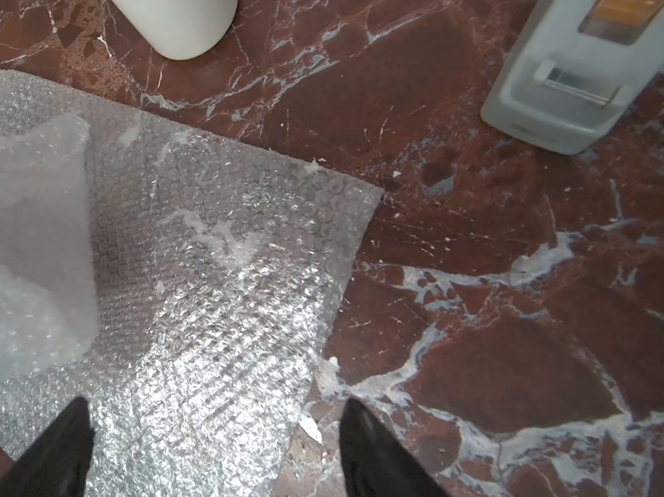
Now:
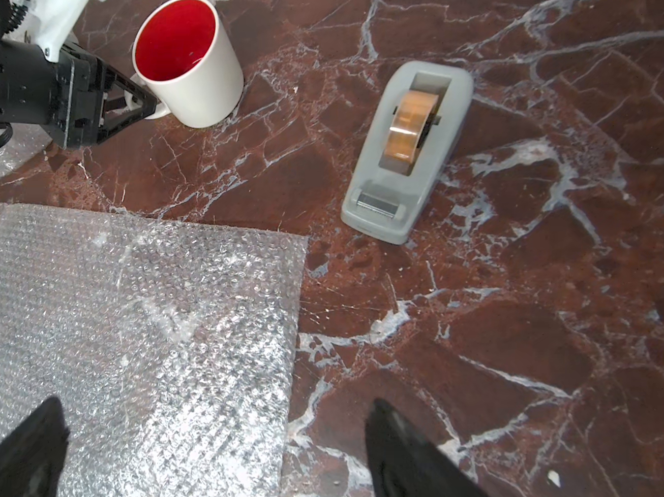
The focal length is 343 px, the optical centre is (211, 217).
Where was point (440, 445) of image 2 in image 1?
[599, 420]
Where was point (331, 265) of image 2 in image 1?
[458, 180]
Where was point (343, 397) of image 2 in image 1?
[462, 349]
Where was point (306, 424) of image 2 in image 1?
[405, 378]
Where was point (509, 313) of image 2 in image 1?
out of view
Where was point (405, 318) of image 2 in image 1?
[567, 255]
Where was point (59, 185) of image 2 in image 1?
[72, 65]
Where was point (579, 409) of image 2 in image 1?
out of view
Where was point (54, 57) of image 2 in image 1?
out of view
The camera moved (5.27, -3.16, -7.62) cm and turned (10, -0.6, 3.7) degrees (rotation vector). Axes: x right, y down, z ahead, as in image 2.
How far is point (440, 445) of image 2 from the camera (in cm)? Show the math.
In image 1: (599, 420)
Lens distortion: small, but non-square pixels can throw off triangulation
Depth by eye ≈ 23.0 cm
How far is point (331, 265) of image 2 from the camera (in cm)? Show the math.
In image 1: (458, 180)
Lens distortion: small
With the camera's turn undone = (458, 180) rotated by (-10, 0.6, -3.7) degrees = (461, 224)
Shift in x = 461 - 331 = 130 px
Pixels from centre = 461 - 211 = 250 px
Depth = (focal length * move right - pixels from centre * move ahead) / shift = (343 * 5.27 - 250 * (-7.62)) / 130 = (1807.61 - (-1905)) / 130 = 3712.61 / 130 = 28.6 cm
